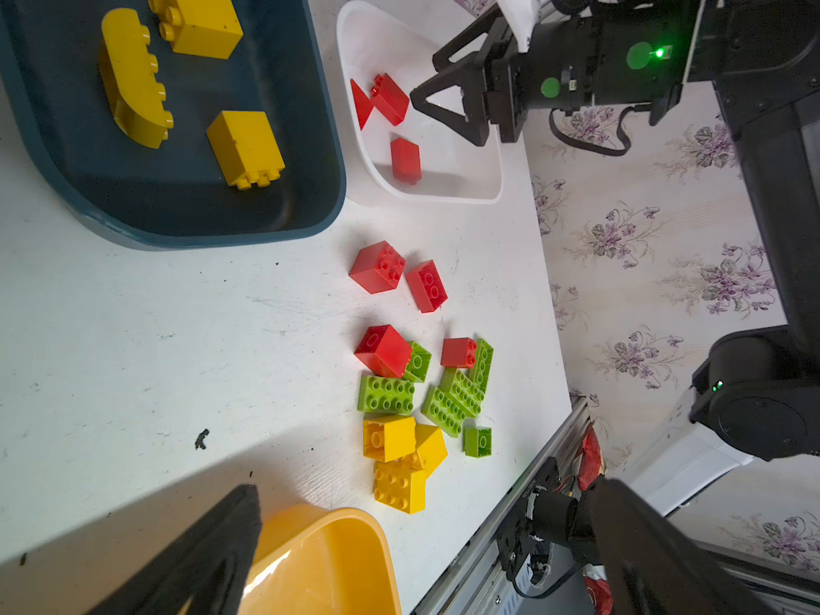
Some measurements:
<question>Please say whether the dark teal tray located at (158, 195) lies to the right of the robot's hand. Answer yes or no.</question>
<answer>no</answer>
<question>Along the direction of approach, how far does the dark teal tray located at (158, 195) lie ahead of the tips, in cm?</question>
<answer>16.9</answer>
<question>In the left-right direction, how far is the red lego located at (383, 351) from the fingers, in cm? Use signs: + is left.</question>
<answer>4.4</answer>
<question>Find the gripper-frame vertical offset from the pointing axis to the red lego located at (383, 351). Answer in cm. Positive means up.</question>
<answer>-9.2</answer>
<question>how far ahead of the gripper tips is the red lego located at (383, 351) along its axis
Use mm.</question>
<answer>203</answer>
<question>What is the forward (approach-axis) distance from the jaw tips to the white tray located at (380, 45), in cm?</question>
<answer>35.9</answer>
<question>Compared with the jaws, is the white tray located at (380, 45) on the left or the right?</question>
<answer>left</answer>
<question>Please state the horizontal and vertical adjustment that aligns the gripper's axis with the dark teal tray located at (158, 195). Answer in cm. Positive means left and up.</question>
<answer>17.9, 4.5</answer>
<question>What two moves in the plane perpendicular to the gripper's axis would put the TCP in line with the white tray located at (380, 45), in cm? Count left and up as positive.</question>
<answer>5.1, 14.9</answer>
